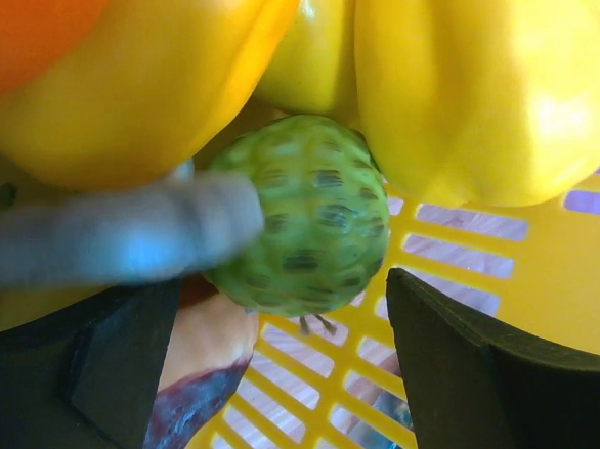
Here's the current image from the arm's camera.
Q1. How far does the yellow basket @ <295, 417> sit from the gripper fingertips? Tell me briefly.
A1. 0.072 m from the fingertips.

Q2. The yellow-orange pepper @ <177, 52> vs the bumpy green fruit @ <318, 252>, closer to tool tip? Tell me briefly.
A2. That's the bumpy green fruit.

